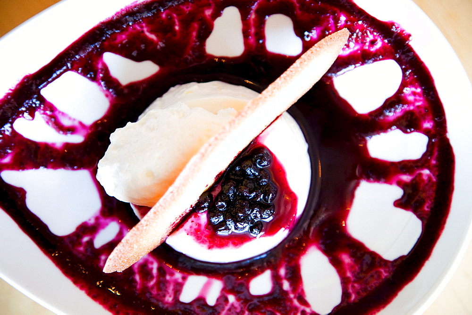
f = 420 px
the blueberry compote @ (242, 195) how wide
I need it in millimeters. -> I'd say 32 millimeters.
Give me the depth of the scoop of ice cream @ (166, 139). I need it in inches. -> Approximately 6.1 inches.
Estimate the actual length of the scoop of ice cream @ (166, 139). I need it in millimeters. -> That's around 65 millimeters.
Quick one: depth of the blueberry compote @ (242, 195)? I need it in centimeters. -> Looks like 17.3 centimeters.
